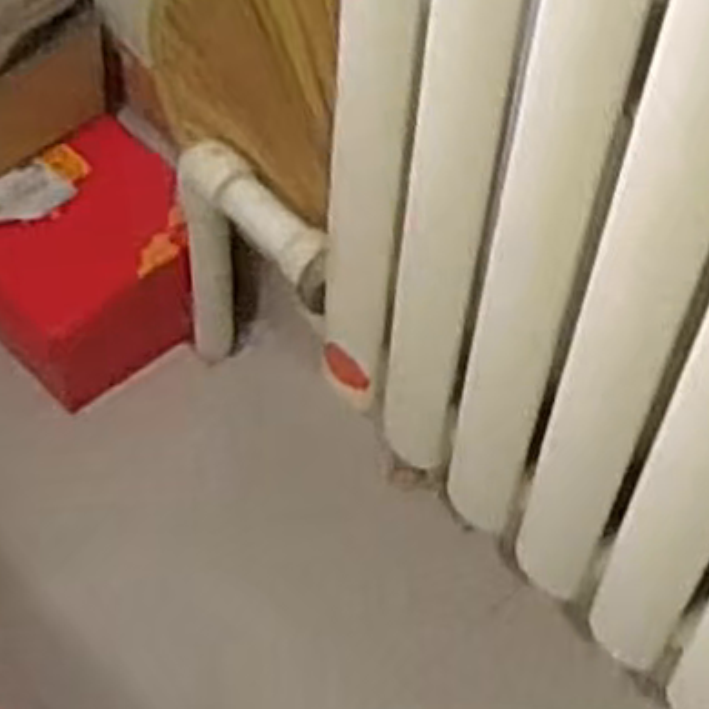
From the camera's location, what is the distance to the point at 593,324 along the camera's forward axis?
2.164 feet

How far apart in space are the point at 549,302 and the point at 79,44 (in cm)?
57.3

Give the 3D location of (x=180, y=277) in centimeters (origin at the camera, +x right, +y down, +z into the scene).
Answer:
(-13.8, -6.2, 110.8)

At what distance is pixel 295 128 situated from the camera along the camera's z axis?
914 millimetres

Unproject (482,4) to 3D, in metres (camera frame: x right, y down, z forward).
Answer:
(0.056, -0.154, 0.608)

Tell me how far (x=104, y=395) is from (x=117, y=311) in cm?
6.8

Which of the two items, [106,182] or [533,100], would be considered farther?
[106,182]

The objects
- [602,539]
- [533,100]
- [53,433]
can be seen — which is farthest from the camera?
[53,433]

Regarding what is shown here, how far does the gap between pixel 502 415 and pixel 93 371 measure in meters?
0.438

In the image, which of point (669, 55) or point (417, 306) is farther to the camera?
point (417, 306)

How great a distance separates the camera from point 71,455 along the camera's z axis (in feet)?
3.649

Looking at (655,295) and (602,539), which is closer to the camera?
(655,295)

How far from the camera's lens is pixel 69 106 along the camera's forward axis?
3.725 feet

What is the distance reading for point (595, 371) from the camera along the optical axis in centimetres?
67.8

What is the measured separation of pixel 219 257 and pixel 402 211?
38.9cm

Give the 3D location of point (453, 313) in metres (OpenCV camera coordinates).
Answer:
(0.054, -0.023, 0.762)

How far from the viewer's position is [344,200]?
2.559 feet

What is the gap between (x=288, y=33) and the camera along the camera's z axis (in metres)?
0.861

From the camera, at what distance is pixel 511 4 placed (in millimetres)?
599

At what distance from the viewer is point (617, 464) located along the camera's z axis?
71.5 cm

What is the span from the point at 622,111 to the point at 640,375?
5.48 inches

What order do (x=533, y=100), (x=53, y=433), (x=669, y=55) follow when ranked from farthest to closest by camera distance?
(x=53, y=433), (x=533, y=100), (x=669, y=55)

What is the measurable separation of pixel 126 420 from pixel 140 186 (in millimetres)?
189
